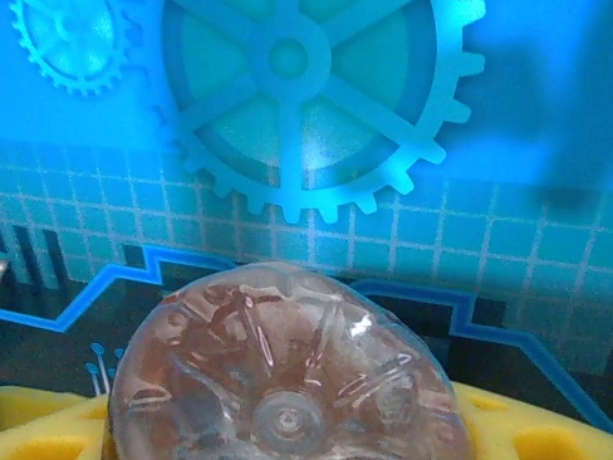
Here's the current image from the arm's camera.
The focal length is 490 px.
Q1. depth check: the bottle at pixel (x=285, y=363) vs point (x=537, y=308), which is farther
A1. Point (x=537, y=308).

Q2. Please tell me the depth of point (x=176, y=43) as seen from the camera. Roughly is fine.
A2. 16 inches.

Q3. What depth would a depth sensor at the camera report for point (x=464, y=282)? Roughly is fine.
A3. 17 inches.

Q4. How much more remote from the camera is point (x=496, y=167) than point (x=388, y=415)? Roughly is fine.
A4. 12 inches.

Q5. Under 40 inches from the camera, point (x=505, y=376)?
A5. Yes.

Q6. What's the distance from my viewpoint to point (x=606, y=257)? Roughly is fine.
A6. 15 inches.

